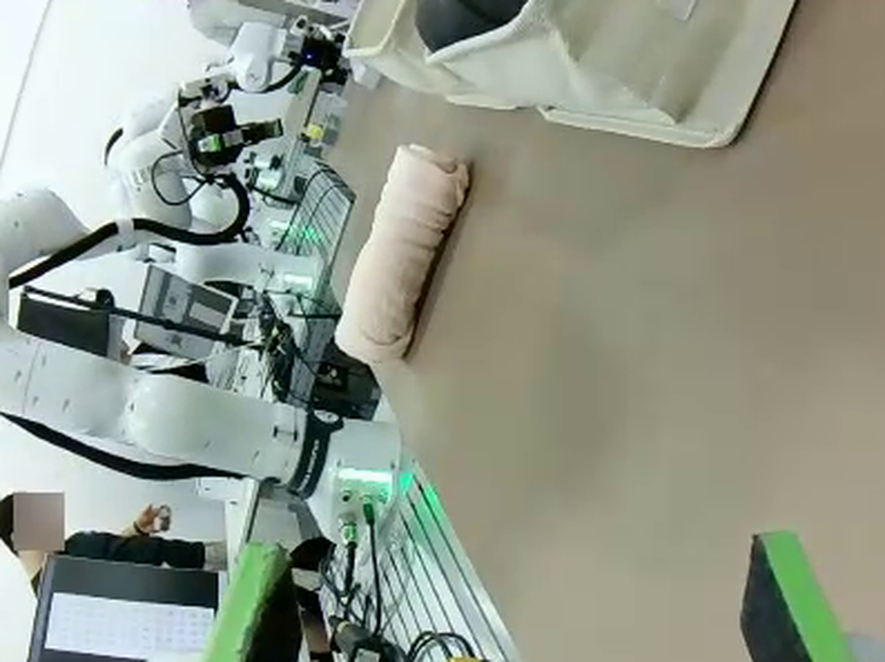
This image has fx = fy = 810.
1. I'm curious how wide the white towel at column 424, row 188 is.
2.5 inches
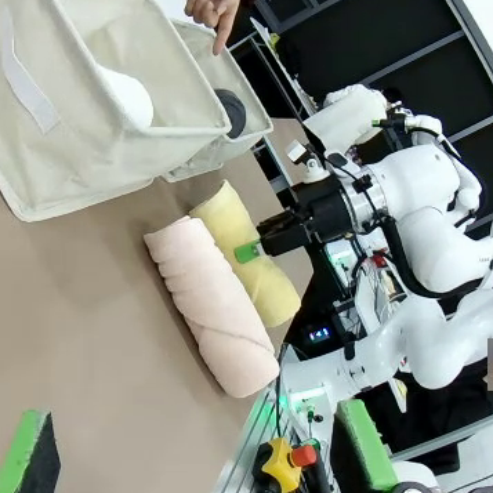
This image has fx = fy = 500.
2. I'm curious how wide the cream towel at column 210, row 298 is.
3.0 inches
